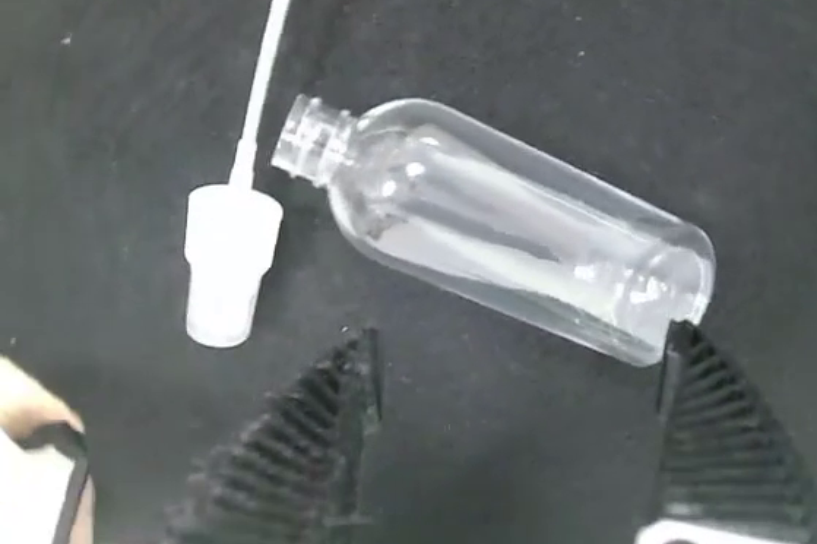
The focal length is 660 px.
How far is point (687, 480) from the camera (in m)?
0.091
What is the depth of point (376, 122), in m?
0.178
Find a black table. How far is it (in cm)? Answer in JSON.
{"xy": [789, 63], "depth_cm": 18.7}
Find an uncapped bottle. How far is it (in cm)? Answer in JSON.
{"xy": [504, 227], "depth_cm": 19.3}
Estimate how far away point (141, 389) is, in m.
0.203
